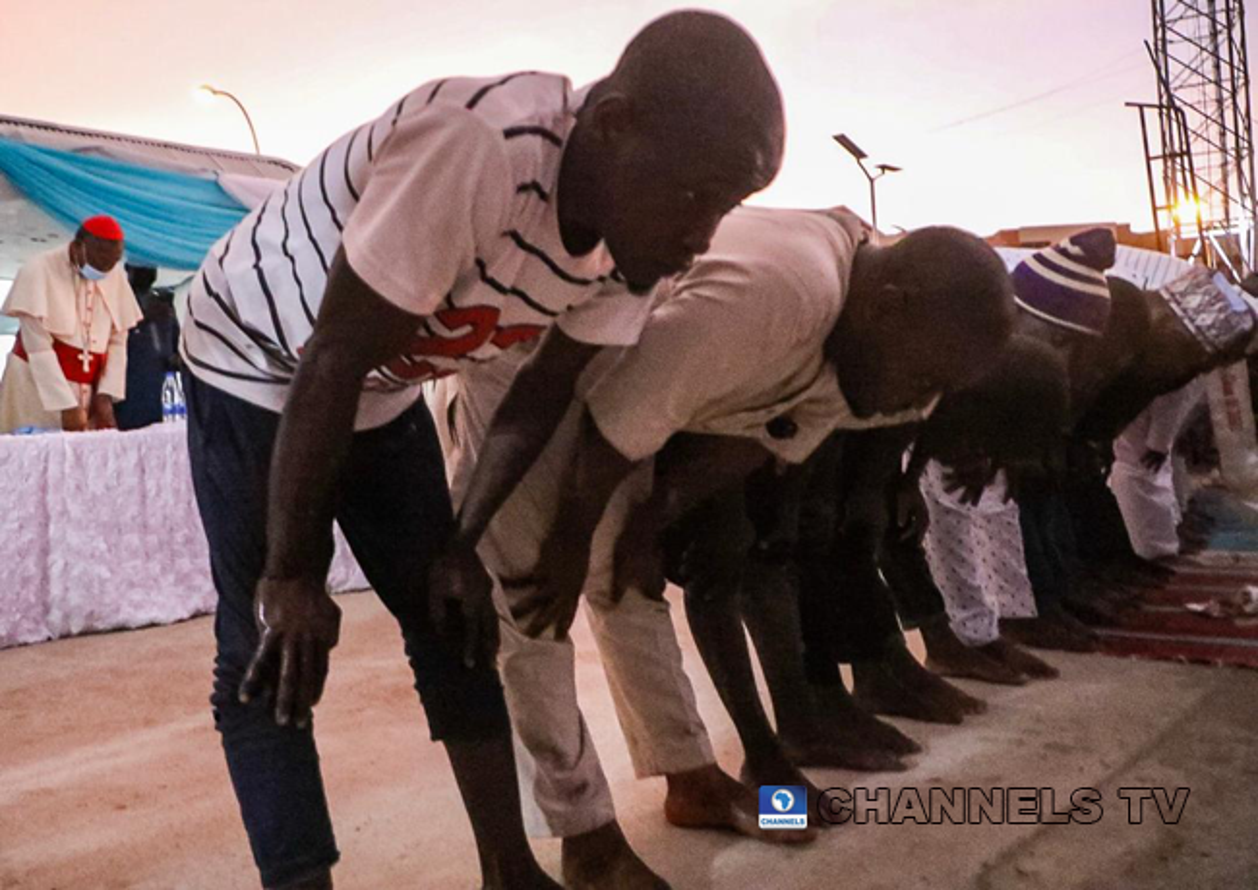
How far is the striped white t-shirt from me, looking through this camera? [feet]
~6.8 feet
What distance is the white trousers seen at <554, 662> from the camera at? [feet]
~8.8 feet
